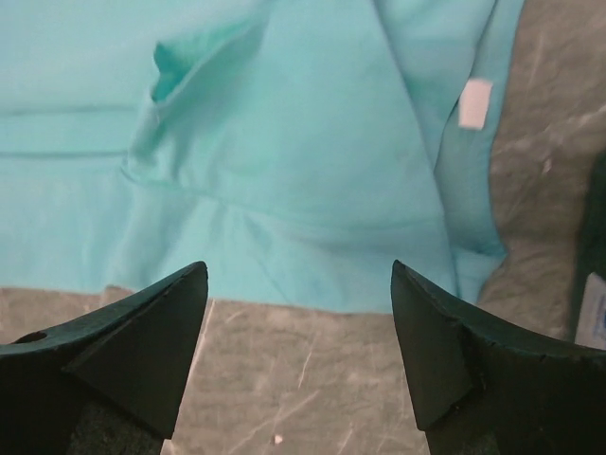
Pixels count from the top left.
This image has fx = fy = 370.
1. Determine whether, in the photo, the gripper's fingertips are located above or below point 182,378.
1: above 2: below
1
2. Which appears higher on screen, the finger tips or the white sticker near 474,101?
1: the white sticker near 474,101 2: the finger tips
1
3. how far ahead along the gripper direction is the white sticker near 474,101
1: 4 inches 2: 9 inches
1
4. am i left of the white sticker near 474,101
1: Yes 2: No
1
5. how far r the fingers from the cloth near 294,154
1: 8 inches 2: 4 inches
2
